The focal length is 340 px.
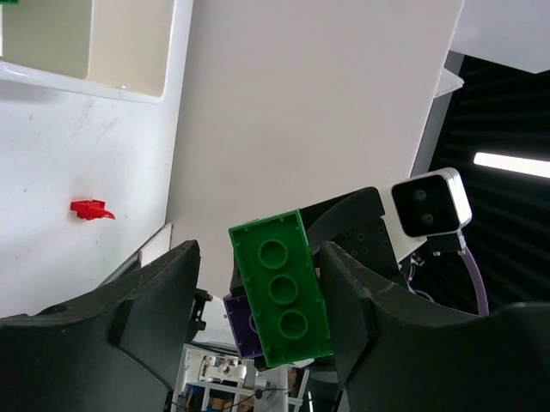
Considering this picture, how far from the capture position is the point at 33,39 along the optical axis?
22.6 cm

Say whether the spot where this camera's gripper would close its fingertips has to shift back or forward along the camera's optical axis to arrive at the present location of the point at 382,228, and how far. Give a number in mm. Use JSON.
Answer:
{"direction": "forward", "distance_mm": 87}

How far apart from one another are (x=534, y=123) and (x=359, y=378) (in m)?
3.088

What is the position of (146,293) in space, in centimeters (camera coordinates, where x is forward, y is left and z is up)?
(8.7, 3.4, -2.2)

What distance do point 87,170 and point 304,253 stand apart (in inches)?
13.52

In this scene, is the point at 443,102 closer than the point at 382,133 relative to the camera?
No

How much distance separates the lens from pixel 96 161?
403 mm

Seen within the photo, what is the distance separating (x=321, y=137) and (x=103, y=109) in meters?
0.475

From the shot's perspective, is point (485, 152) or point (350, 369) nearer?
point (350, 369)

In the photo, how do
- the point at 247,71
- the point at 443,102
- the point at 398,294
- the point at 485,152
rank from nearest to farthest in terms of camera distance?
the point at 398,294 < the point at 247,71 < the point at 485,152 < the point at 443,102

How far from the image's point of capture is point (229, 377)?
4.421 ft

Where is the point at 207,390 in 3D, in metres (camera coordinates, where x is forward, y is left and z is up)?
(3.815, 0.792, -2.053)

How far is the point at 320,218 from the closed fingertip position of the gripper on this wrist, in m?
0.068

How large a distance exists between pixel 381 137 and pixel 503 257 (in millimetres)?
2313

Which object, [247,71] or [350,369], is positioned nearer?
[350,369]

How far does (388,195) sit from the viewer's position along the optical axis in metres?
0.254

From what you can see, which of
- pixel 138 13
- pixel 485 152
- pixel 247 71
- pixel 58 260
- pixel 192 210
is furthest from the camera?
pixel 485 152

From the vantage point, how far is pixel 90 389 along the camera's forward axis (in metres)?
0.064

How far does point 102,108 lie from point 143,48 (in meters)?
0.123

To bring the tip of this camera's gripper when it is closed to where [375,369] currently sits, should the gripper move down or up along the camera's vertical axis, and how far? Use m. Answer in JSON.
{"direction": "down", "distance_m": 0.018}

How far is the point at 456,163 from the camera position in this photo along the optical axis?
3205 mm

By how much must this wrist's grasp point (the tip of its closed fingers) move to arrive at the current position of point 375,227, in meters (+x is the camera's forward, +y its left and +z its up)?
(0.088, -0.076, 0.005)

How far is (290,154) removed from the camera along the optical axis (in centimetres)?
76.4

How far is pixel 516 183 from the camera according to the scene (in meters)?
2.517

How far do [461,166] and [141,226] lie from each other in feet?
10.618

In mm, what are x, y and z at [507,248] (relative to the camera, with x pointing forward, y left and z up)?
(2481, -1721, -281)

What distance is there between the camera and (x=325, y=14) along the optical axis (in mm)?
687
